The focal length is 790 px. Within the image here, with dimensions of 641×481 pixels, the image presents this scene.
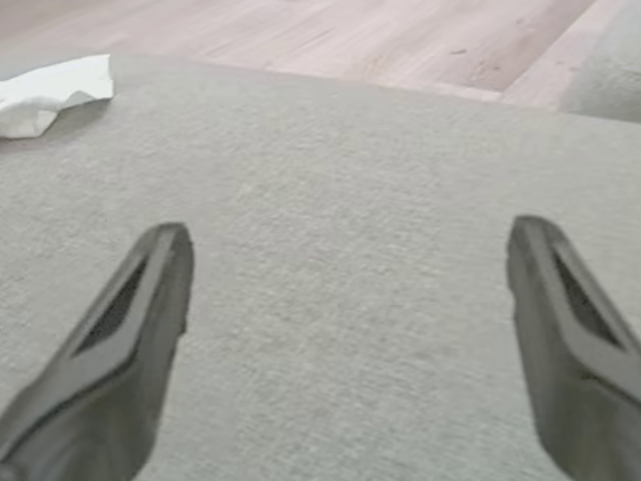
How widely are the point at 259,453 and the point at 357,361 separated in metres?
0.042

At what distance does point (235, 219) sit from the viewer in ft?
1.066

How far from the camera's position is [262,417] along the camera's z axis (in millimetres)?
235

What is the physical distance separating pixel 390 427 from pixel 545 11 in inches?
60.18

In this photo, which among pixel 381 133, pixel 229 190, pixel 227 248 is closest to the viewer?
pixel 227 248

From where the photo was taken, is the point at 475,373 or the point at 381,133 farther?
the point at 381,133

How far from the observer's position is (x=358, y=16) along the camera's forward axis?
1683 millimetres

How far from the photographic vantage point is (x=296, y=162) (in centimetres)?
36.5

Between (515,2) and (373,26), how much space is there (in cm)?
31.9

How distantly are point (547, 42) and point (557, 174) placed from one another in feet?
3.982

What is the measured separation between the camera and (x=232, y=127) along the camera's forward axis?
0.413 metres

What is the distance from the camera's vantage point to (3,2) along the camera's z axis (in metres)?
2.017

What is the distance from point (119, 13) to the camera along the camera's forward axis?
1.864 meters

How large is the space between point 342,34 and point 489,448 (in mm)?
1472

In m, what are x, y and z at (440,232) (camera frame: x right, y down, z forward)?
(0.046, -0.003, 0.301)

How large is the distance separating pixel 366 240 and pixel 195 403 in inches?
3.73

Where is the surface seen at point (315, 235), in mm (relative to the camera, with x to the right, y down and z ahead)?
(-2, -2, 308)

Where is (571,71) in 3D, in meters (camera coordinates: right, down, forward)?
(0.435, -0.294, 1.340)

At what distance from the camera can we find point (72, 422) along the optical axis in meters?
0.077

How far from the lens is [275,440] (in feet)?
0.746

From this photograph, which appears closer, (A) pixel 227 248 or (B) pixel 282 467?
(B) pixel 282 467

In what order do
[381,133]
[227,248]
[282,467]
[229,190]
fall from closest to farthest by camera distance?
[282,467]
[227,248]
[229,190]
[381,133]
